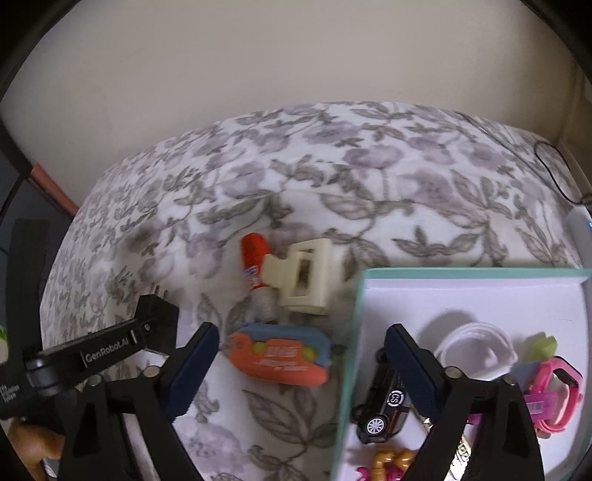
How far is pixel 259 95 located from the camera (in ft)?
1.11

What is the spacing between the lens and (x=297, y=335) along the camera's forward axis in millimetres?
148

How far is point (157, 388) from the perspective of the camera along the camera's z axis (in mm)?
60

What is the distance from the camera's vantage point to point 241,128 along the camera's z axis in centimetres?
33.5

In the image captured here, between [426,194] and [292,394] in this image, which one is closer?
[292,394]

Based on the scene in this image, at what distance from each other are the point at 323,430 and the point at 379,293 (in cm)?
11.1

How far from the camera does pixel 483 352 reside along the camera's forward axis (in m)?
0.12

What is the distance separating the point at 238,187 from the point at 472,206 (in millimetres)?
259

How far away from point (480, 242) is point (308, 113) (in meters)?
0.31

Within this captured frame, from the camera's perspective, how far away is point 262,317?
170mm

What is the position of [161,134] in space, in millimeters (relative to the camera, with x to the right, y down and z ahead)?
(-355, -323, 436)

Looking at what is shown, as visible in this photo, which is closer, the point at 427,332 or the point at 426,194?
the point at 427,332

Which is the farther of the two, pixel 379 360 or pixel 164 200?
pixel 164 200

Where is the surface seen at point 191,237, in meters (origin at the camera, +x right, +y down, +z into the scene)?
(-0.125, -0.026, 0.240)

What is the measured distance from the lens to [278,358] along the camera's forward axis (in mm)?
141

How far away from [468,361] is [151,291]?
31.4 centimetres

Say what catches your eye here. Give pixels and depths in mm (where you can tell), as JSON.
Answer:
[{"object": "plain beige wall", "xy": [296, 74], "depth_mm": 295}, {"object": "white shallow tray", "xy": [463, 292], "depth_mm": 143}, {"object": "black toy car", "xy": [385, 411], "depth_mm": 101}, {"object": "white ring-shaped band", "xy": [477, 344]}, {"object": "pink wristwatch", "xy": [555, 392]}]

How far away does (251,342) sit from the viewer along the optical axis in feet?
0.50
